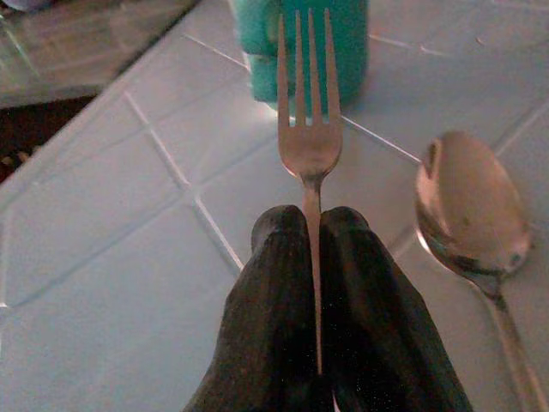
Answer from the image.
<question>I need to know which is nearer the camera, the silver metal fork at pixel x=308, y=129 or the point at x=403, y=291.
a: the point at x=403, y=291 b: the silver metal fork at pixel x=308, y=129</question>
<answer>a</answer>
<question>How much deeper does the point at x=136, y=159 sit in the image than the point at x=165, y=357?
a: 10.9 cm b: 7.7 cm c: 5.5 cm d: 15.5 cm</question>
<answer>a</answer>
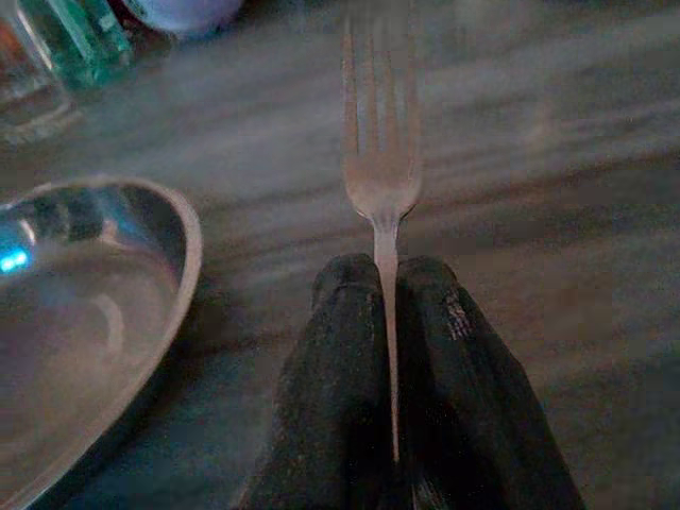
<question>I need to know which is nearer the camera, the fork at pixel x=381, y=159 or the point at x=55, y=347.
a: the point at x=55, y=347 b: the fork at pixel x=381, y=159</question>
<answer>b</answer>
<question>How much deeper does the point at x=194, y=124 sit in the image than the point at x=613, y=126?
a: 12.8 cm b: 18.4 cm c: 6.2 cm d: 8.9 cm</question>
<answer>d</answer>
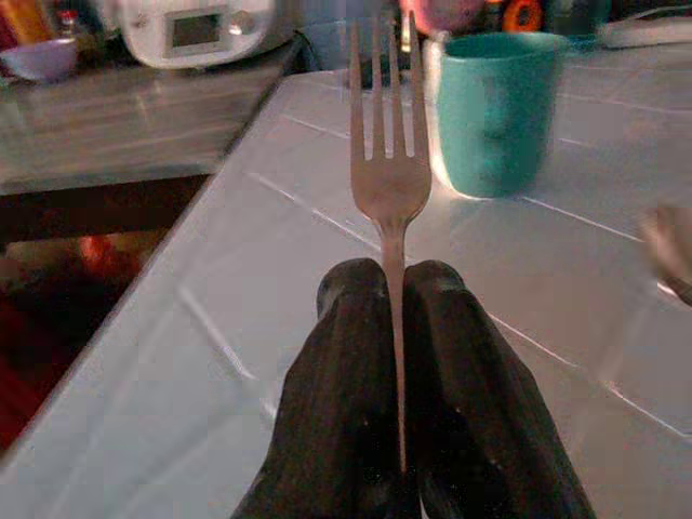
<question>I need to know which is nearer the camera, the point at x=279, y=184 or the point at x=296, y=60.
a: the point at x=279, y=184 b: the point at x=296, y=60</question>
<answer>a</answer>
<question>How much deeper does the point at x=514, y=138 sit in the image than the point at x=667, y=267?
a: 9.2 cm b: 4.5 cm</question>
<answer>b</answer>
